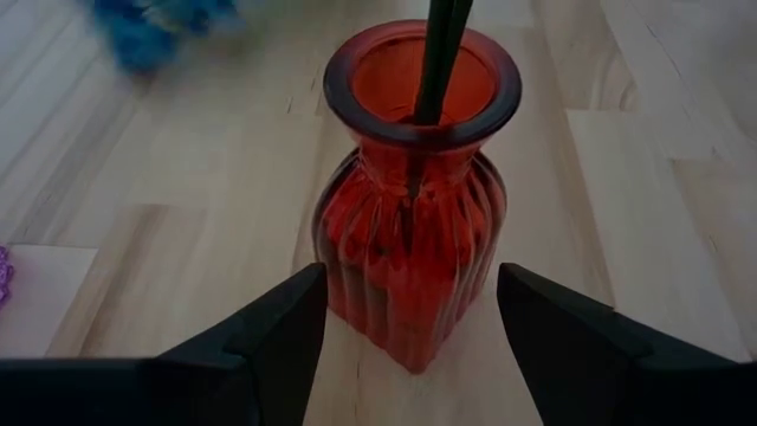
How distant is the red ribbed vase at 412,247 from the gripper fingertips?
Roughly 1.6 centimeters.
